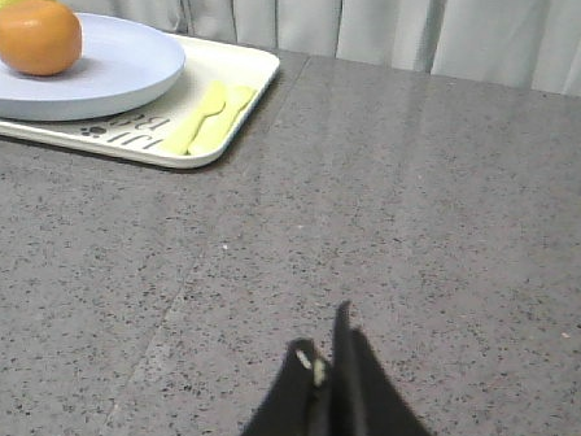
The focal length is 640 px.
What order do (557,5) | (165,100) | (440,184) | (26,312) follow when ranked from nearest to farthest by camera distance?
(26,312), (440,184), (165,100), (557,5)

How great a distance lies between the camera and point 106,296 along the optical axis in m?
0.364

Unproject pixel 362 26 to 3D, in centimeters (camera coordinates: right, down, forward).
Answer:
(8.1, -21.5, 71.5)

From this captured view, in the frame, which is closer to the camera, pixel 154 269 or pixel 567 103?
pixel 154 269

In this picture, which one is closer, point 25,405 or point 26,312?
point 25,405

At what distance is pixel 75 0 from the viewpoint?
78.0cm

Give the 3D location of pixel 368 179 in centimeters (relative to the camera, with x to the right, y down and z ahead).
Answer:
(6.3, -3.1, 50.8)

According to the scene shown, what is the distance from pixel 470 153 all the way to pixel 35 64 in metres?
0.388

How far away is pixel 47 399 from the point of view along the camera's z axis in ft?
0.996

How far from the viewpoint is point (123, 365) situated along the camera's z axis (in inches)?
12.75

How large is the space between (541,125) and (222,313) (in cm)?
42.7

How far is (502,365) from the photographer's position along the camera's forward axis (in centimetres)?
34.6

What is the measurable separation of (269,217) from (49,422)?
0.202 metres

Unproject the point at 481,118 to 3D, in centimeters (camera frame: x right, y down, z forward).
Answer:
(19.3, -10.0, 63.7)

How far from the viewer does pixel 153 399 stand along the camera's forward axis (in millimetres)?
308

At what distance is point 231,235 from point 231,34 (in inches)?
16.14

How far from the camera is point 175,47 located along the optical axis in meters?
0.623

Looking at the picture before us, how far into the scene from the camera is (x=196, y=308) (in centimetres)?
36.3

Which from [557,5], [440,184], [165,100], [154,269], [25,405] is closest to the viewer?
[25,405]

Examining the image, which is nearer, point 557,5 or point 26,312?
point 26,312

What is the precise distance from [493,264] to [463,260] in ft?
0.067

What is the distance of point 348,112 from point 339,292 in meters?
0.276

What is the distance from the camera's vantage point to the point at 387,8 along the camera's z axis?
2.319 ft
